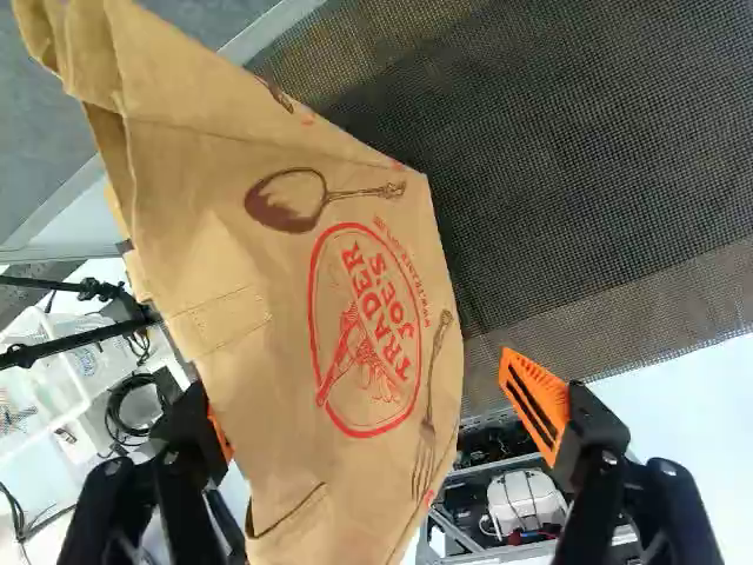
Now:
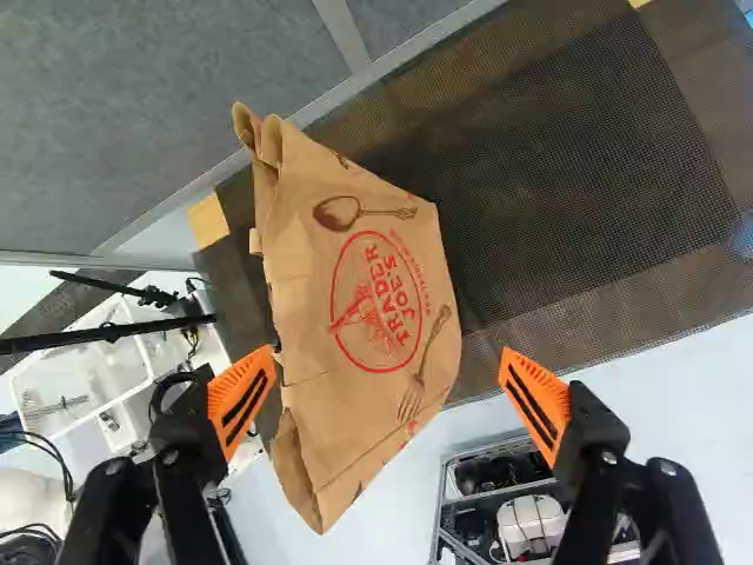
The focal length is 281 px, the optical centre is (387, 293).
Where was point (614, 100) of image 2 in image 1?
[665, 29]
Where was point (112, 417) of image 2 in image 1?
[67, 430]
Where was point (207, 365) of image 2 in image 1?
[165, 368]
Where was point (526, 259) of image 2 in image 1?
[543, 245]
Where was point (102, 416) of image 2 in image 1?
[56, 430]
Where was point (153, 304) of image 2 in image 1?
[95, 298]
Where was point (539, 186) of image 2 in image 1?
[563, 147]
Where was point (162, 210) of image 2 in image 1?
[75, 187]
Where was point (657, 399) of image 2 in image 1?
[647, 368]
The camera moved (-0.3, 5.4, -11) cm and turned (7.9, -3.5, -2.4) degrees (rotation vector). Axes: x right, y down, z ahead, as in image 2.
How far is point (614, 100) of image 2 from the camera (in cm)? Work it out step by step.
In image 1: (665, 29)
Lens distortion: too large to triangulate
Depth by eye ~ 44.1 cm
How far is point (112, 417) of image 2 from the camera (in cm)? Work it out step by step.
In image 1: (67, 430)
Lens distortion: too large to triangulate
Depth by eye ~ 81.7 cm
